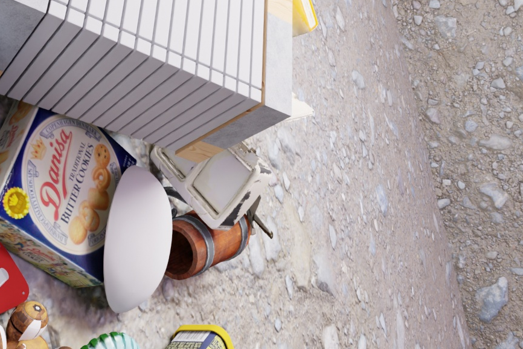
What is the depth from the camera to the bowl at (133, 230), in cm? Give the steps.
Edge pixels: (137, 165), (120, 313)
Actual span parallel to the image plane ≈ 15.3 cm
Span in the image = √((137 − 120)² + (313 − 165)²) = 149 px
Focal length ≈ 550 px
Depth = focal length × actual span ÷ span in the image = 550 × 15.3 ÷ 149 = 56.5 cm
